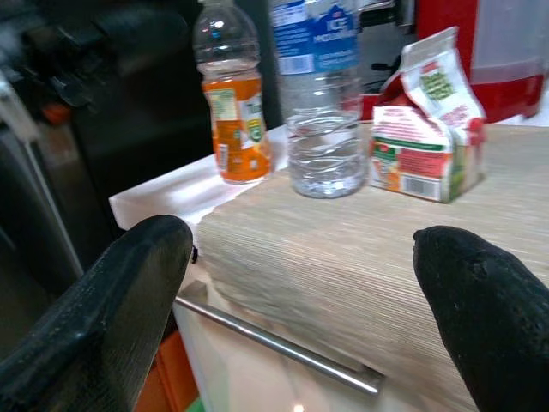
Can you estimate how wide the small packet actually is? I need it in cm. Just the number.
8.9
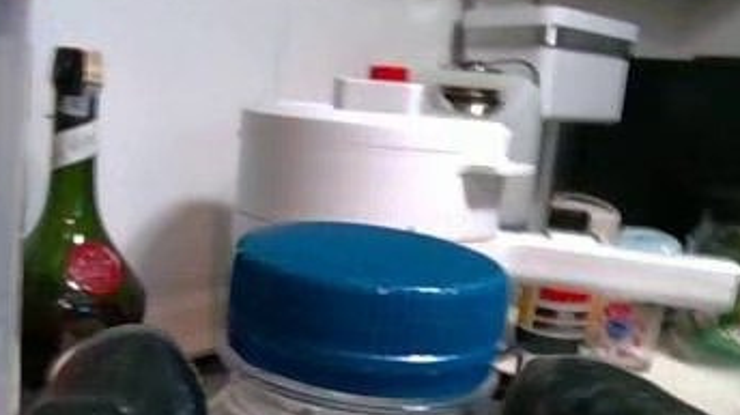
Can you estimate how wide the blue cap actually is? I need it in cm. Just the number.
3.0
